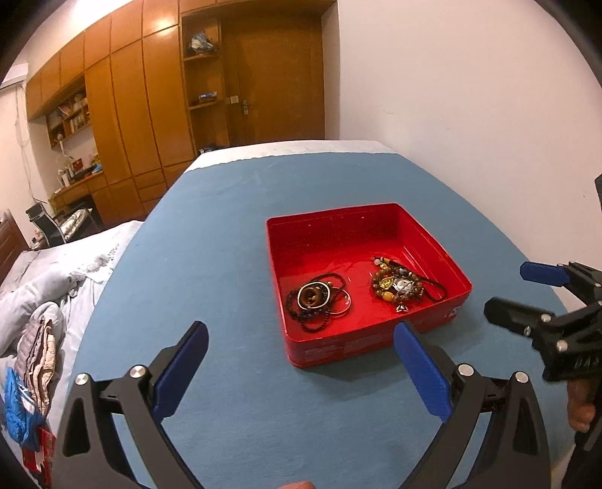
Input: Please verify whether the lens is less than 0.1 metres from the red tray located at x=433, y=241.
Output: no
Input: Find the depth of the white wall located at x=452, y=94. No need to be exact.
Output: 0.54 metres
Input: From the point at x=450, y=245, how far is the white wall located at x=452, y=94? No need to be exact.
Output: 0.62 metres
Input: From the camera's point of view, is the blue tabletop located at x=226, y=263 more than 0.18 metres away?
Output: yes
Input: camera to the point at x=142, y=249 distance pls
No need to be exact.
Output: 0.44 metres
